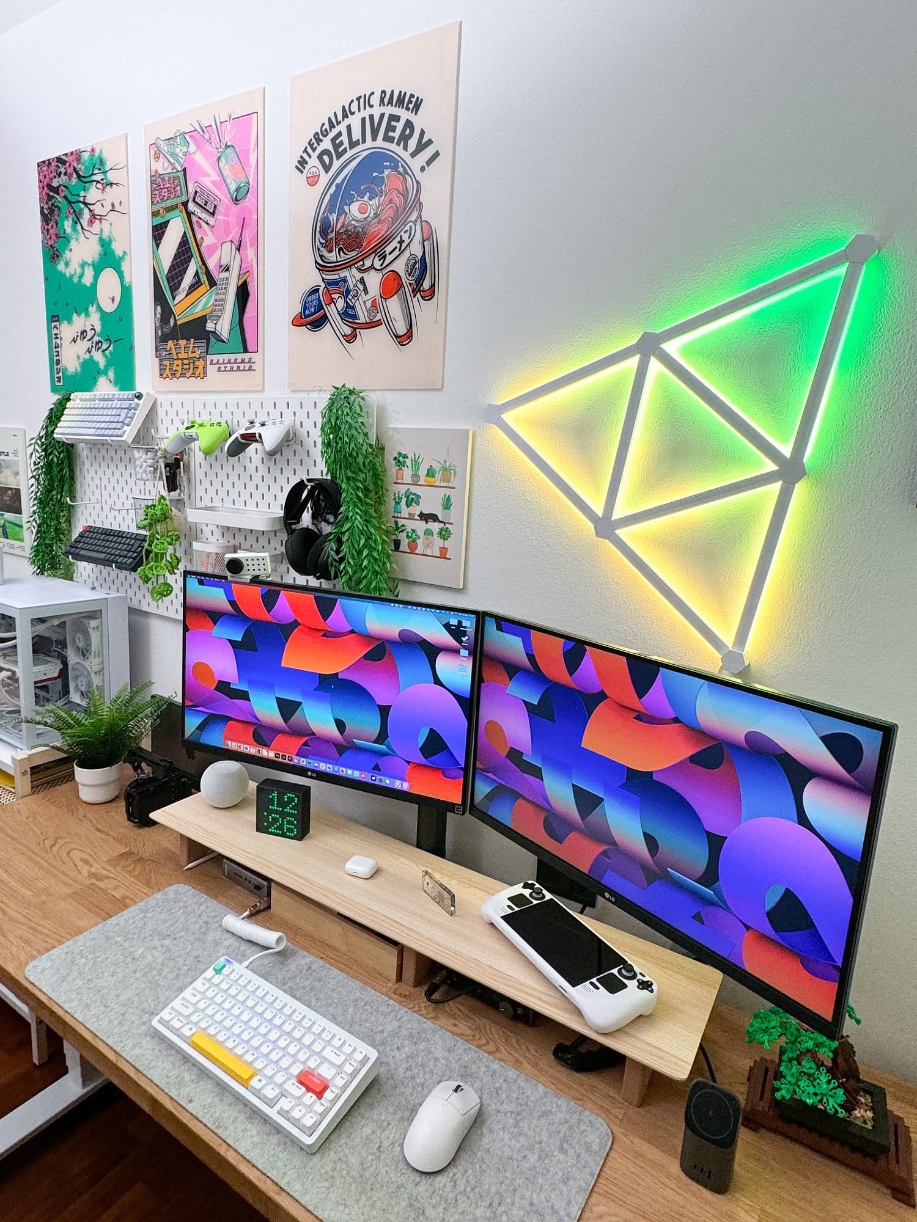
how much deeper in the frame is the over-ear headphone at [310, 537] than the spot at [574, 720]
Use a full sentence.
The depth of the over-ear headphone at [310, 537] exceeds that of the spot at [574, 720] by 35.8 centimetres.
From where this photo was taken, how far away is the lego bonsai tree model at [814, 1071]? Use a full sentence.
The distance from the camera to the lego bonsai tree model at [814, 1071] is 96.0 centimetres.
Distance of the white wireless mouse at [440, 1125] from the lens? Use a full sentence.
The white wireless mouse at [440, 1125] has a depth from the camera of 89.5 centimetres.
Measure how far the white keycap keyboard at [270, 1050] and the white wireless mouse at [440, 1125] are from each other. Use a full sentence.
The distance separating the white keycap keyboard at [270, 1050] and the white wireless mouse at [440, 1125] is roughly 22.6 centimetres.
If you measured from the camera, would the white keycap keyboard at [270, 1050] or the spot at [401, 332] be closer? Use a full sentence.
From the camera's viewpoint, the closer of the white keycap keyboard at [270, 1050] and the spot at [401, 332] is the white keycap keyboard at [270, 1050].
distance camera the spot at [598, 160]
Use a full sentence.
The distance from the camera to the spot at [598, 160] is 115.3 centimetres.
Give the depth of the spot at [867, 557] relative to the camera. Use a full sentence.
The spot at [867, 557] has a depth from the camera of 103.1 centimetres.
